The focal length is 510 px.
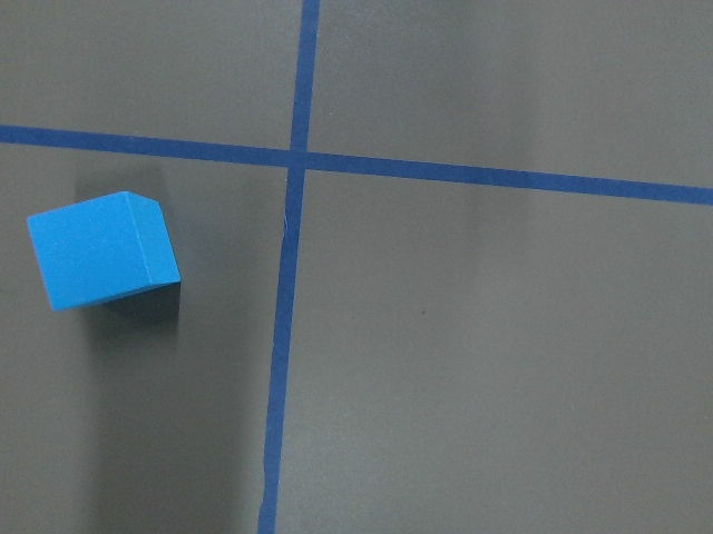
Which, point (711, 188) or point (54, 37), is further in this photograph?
point (711, 188)

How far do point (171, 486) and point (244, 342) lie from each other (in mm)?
96

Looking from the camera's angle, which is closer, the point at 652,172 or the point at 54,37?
the point at 54,37

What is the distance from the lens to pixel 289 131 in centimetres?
30.4

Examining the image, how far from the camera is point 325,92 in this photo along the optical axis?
0.305m

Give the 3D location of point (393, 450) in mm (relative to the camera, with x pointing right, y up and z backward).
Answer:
(22, -112, -310)

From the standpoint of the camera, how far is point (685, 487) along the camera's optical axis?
0.320 meters

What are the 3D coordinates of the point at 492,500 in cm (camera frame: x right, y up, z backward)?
(8.3, -14.4, -31.4)

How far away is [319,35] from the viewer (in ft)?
0.998

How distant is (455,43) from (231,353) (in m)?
0.228

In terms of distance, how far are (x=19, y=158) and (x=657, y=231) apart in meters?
0.384

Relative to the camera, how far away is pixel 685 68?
0.317 meters

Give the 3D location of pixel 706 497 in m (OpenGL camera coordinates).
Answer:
(0.221, -0.147, -0.321)

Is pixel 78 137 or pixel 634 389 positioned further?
pixel 634 389

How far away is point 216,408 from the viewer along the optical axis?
0.304 metres

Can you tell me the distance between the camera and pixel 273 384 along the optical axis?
1.004 feet

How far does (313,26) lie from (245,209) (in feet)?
0.381

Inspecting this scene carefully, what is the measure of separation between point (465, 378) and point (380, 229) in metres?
0.104

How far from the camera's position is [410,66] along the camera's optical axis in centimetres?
30.7

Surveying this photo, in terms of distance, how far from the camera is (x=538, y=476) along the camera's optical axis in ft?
1.034

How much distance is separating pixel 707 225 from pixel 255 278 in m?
0.281
